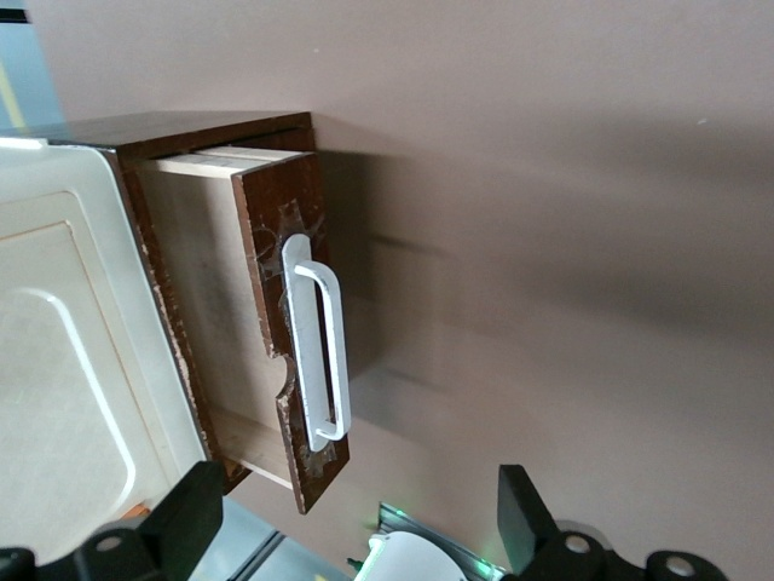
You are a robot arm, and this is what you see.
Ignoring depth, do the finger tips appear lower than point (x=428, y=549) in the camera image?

No.

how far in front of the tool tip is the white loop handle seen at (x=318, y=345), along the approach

23.4 cm along the approach axis.

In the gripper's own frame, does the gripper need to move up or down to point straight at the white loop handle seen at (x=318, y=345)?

Go down.

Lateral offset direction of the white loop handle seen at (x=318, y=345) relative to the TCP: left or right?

Looks like left.

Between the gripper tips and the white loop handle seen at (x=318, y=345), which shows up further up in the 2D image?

In the 2D image, the white loop handle seen at (x=318, y=345) appears further up.

